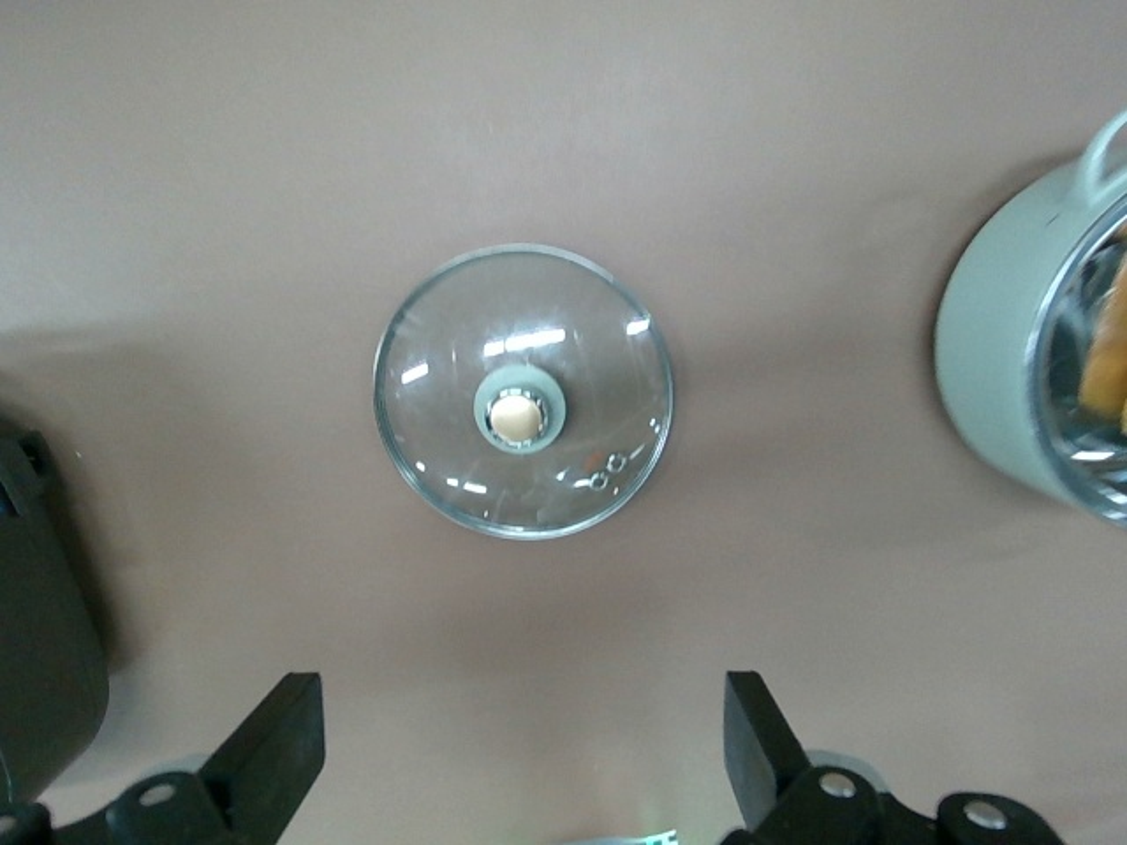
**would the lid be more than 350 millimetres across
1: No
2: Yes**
1

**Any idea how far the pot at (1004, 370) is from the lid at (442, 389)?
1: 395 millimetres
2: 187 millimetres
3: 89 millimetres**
1

